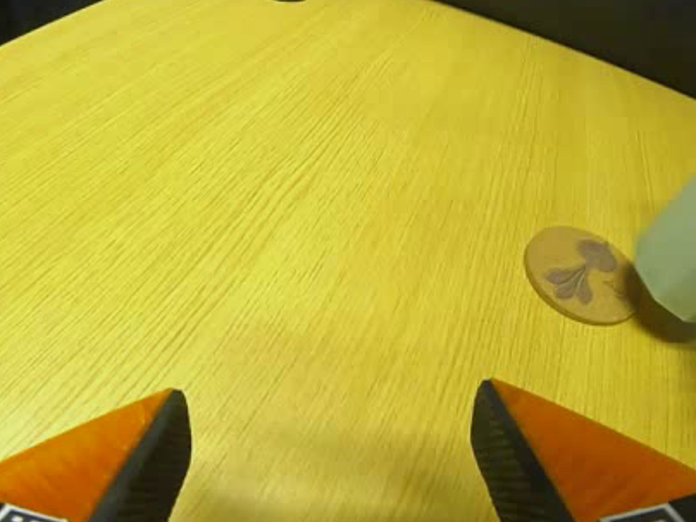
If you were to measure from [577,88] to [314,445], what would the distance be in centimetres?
48.3

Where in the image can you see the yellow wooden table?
(200, 193)

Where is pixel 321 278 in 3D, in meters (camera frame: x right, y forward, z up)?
(-0.013, 0.274, -0.010)

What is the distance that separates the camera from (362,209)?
31.6cm

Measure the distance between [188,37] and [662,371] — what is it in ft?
1.470

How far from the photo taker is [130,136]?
1.025 feet

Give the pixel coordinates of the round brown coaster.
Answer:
(579,274)

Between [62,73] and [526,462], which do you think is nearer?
[526,462]

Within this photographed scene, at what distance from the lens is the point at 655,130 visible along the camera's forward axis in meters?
0.489

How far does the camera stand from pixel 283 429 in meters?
0.214

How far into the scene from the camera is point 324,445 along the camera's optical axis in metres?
0.213

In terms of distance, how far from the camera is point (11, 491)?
8.7 cm

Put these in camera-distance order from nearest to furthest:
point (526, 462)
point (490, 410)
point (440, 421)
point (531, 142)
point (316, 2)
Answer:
1. point (526, 462)
2. point (490, 410)
3. point (440, 421)
4. point (531, 142)
5. point (316, 2)

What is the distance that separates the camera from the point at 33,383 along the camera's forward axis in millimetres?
195

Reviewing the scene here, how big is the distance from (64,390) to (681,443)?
0.293 meters

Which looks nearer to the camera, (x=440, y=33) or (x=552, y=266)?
(x=552, y=266)

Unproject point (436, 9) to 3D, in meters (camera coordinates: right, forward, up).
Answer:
(0.108, 0.577, 0.331)

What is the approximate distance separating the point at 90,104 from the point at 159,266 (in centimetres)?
16.1

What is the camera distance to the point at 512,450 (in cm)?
11.6
